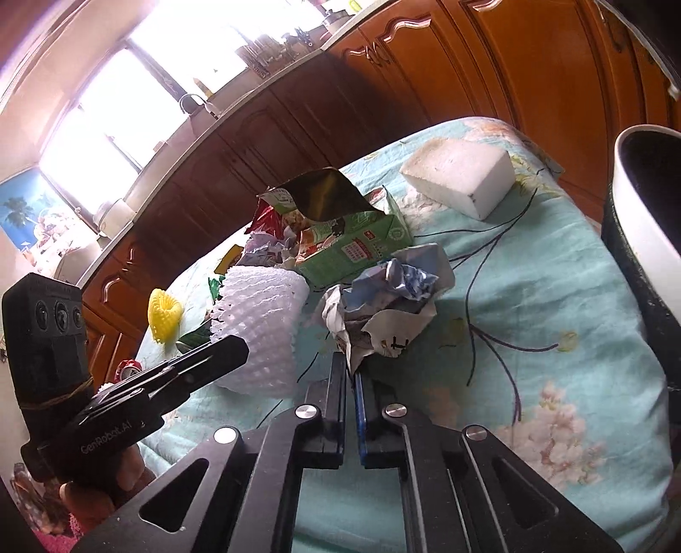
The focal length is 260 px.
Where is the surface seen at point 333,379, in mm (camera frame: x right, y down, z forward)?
(-5, 35, 100)

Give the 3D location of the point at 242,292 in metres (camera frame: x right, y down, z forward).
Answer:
(-0.063, 0.000, 0.151)

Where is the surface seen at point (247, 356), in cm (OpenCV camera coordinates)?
(-5.7, 3.8, 14.2)

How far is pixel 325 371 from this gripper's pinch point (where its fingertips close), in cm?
4.2

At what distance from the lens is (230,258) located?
266 mm

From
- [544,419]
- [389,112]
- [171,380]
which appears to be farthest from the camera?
[389,112]

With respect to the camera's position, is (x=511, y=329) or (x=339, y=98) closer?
(x=511, y=329)

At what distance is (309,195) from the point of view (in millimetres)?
149

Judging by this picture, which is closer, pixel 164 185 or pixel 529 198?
pixel 529 198

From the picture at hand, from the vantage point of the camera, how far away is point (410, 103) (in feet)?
2.841

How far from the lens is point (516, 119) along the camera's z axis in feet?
1.602

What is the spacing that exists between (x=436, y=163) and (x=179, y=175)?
1.457 meters

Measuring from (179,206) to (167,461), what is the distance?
4.663ft

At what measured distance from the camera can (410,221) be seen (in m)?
0.200

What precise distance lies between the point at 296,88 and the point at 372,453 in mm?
1506

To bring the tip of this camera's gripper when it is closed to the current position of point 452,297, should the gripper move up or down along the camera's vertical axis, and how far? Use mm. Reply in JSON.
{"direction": "up", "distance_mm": 33}

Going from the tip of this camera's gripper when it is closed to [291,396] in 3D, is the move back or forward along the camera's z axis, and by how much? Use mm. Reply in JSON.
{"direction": "forward", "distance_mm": 34}

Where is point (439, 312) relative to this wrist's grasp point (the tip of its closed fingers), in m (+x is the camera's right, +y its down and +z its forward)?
(0.051, -0.025, 0.012)

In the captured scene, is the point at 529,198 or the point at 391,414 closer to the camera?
the point at 391,414

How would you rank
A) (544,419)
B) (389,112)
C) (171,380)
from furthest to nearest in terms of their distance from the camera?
1. (389,112)
2. (171,380)
3. (544,419)

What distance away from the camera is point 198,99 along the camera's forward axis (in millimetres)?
1230

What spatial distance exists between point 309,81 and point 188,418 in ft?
4.878

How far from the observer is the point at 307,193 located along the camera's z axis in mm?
148

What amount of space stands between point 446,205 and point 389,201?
0.046 metres

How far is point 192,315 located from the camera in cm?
37.8

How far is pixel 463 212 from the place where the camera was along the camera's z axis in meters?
0.170

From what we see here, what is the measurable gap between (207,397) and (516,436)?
0.262 m
